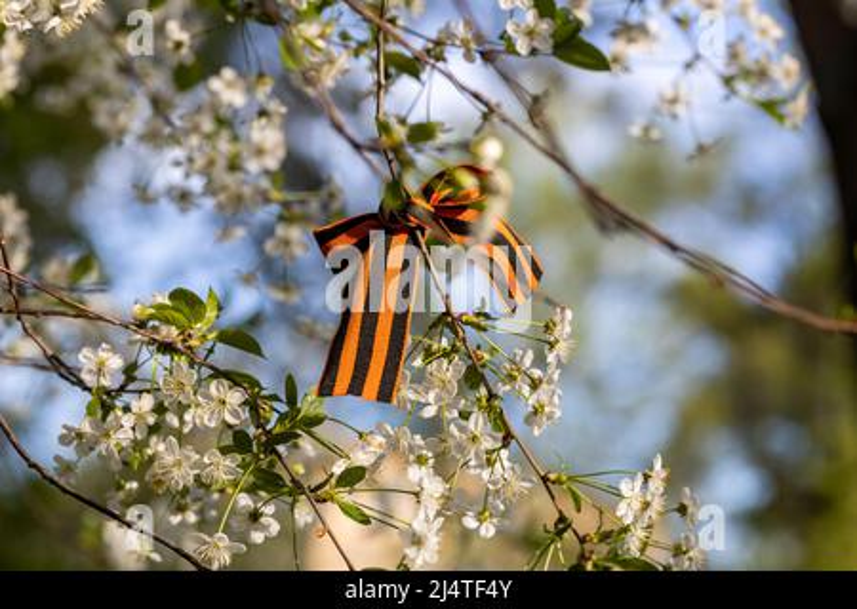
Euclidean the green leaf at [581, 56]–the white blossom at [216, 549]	28.3cm
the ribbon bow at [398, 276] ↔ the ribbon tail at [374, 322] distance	2.4cm
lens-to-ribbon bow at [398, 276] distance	71.9cm
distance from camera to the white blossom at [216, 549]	70.8cm
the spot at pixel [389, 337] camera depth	70.3cm
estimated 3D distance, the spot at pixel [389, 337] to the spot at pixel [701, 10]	34.4cm
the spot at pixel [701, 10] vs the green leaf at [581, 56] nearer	The green leaf at [581, 56]
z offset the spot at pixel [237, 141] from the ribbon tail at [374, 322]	25.8cm
